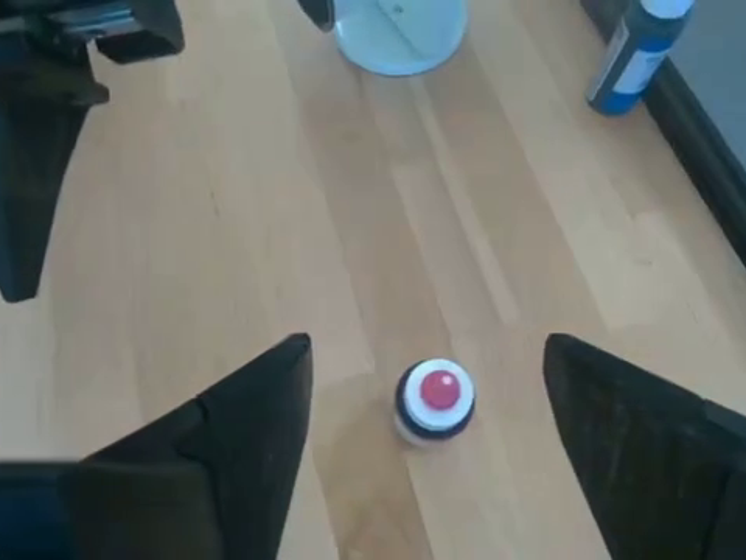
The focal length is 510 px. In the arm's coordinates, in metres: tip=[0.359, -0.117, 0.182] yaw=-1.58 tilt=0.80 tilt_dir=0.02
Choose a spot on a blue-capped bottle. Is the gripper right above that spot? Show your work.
Blue-capped bottle: pixel (625, 63)
Where the gripper would land: (398, 457)
Offset right in the image: about 0.148 m
Offset up in the image: about 0.234 m
Image right, in the arm's axes = (cos(yaw), sin(yaw)) = (cos(-1.58), sin(-1.58)) = (-0.009, -1.000)
Image up, in the arm's axes = (-sin(yaw), cos(yaw)) = (1.000, -0.009)
Move = offset right * image right + offset up * image up = 0.148 * (-0.009, -1.000) + 0.234 * (1.000, -0.009) = (0.233, -0.150) m
Target = tip + move = (0.359, -0.117) + (0.233, -0.150) = (0.592, -0.267) m
Length of the move = sqrt(0.233^2 + (-0.150)^2) = 0.277 m
Lined up (within 0.02 m)? 0.277 >= 0.02, so no
